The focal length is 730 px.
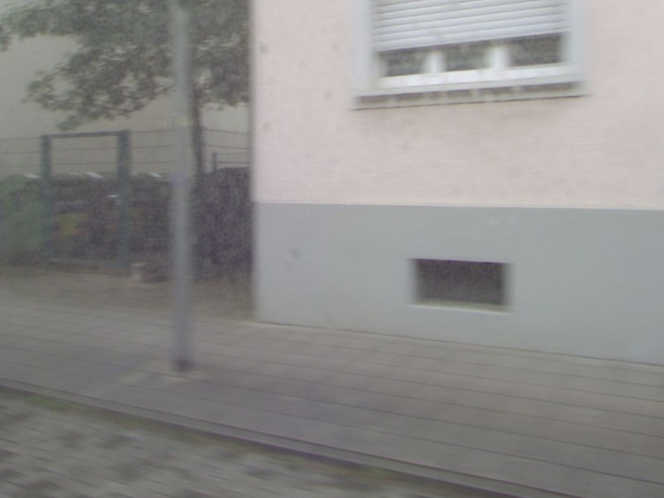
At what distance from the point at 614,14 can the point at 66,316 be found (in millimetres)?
5655

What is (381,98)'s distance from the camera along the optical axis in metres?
6.23

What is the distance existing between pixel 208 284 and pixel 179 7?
4701 millimetres

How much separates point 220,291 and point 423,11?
412 centimetres

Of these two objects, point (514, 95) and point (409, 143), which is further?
point (409, 143)

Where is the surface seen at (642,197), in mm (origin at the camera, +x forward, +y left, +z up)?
(5461, -2233, 370)

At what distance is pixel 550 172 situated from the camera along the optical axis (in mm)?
5748

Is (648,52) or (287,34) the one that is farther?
(287,34)

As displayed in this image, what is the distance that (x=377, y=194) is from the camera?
21.0ft

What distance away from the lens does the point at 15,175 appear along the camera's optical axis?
11780mm

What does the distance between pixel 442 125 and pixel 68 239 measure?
7.36m

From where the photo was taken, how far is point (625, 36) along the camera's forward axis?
5.44 m

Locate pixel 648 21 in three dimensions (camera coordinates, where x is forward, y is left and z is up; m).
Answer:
(5.37, -2.28, 1.59)

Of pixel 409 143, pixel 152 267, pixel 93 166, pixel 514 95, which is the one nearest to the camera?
pixel 514 95

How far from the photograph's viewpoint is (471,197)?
602cm

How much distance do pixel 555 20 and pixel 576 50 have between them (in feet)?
1.16

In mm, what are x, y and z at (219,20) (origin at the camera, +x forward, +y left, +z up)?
(7933, 1263, 2469)

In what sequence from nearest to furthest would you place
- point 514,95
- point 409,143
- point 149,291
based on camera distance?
point 514,95
point 409,143
point 149,291

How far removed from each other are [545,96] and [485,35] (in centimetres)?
76

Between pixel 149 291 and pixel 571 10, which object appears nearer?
pixel 571 10

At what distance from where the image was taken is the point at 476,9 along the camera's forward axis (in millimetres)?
6047

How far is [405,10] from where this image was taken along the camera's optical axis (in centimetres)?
633

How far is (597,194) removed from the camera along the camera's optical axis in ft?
18.4
